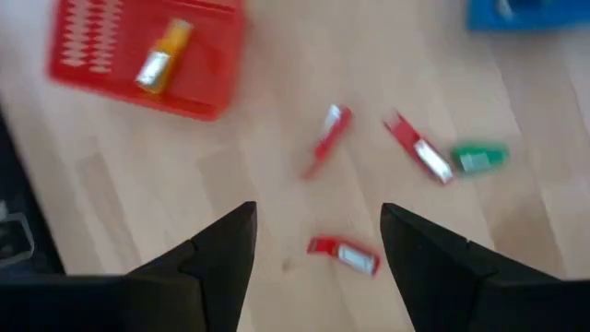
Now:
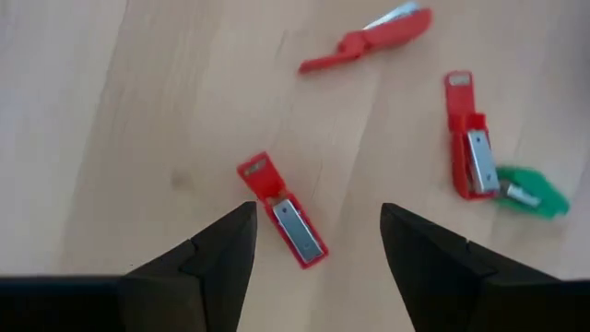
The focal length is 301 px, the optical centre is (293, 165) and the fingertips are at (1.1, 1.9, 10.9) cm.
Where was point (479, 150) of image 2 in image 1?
[429, 154]
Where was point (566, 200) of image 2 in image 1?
[503, 147]
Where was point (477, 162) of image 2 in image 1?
[432, 162]
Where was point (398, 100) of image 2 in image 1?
[367, 157]
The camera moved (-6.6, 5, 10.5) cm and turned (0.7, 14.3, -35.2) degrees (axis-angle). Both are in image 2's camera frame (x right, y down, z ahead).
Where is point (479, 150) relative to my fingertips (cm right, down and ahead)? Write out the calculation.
Same point in image 1: (429, 154)
Lens distortion: small
Corrected for the turn = (429, 154) rotated by (-0.7, -14.3, 35.2) degrees = (333, 211)
Parallax in x = 333 - 479 = -146 px
Pixels from centre = 333 - 293 = 40 px
Depth = (focal length * move right - pixels from centre * move ahead) / parallax = (301 * (-6.6) - 40 * 10.5) / (-146) = (-1986.6 - 420) / (-146) = -2406.6 / (-146) = 16.5 cm
Right of the camera = (x - centre x) * depth / focal length = (479 - 293) * 16.5 / 301 = 10.2 cm
Down from the camera = (y - centre y) * depth / focal length = (150 - 165) * 16.5 / 301 = -0.8 cm
Offset = (right, down, depth) - fingertips = (10.2, -0.8, 16.5) - (1.1, 1.9, 10.9) = (9.1, -2.7, 5.6) cm
Is that point where the fingertips would close? no
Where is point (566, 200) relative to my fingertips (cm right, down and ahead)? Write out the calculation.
Same point in image 1: (503, 147)
Lens distortion: small
Corrected for the turn = (503, 147) rotated by (-0.7, -14.3, 35.2) degrees = (386, 241)
Parallax in x = 386 - 566 = -180 px
Pixels from centre = 386 - 293 = 93 px
Depth = (focal length * move right - pixels from centre * move ahead) / parallax = (301 * (-6.6) - 93 * 10.5) / (-180) = (-1986.6 - 976.5) / (-180) = -2963.1 / (-180) = 16.5 cm
Right of the camera: about 15.2 cm
Down from the camera: about 1.9 cm
Offset = (right, down, depth) - fingertips = (15.2, 1.9, 16.5) - (1.1, 1.9, 10.9) = (14.1, 0.0, 5.6) cm
Is that point where the fingertips would close? no
